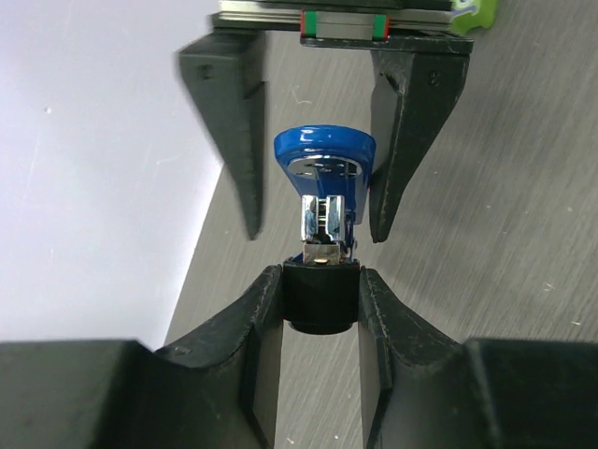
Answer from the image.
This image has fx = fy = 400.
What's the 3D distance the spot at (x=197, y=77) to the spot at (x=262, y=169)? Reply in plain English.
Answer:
The distance is about 43 mm.
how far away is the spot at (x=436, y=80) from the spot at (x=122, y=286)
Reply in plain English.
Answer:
Close to 637 mm.
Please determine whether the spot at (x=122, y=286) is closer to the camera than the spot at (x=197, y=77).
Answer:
No
